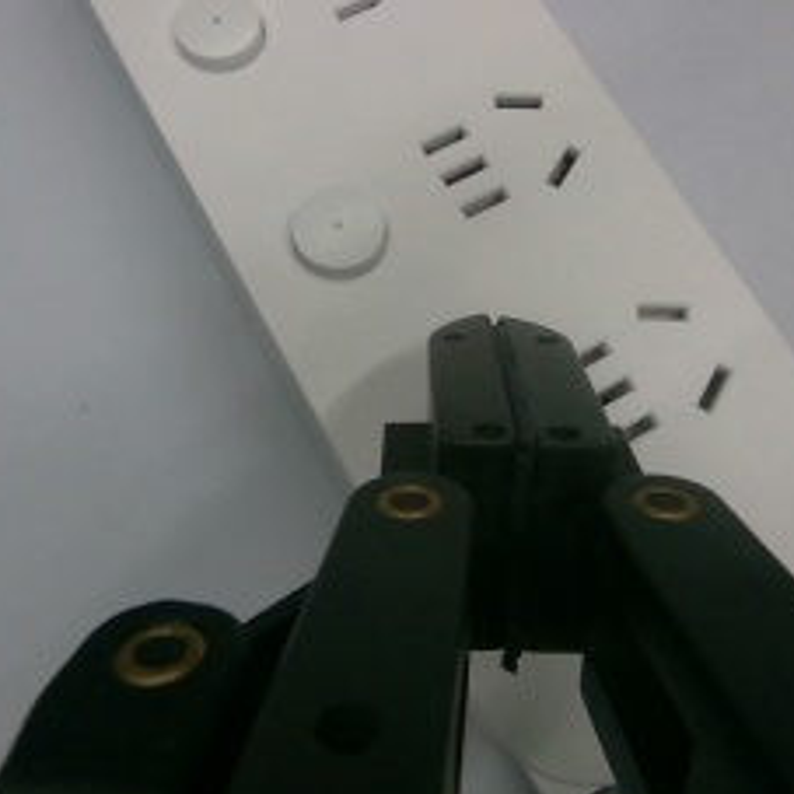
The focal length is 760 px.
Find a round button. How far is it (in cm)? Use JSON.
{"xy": [341, 229], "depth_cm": 11.6}
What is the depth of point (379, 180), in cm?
12.0
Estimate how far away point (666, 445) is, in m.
0.111
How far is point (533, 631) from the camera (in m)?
0.085
